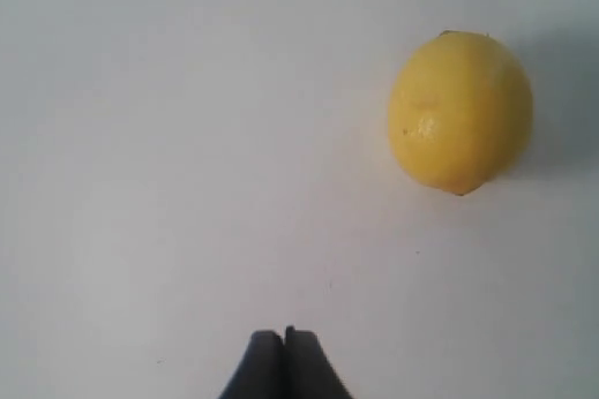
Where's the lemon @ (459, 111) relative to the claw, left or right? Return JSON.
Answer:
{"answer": "right"}
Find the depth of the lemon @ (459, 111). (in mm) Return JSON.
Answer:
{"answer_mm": 215}
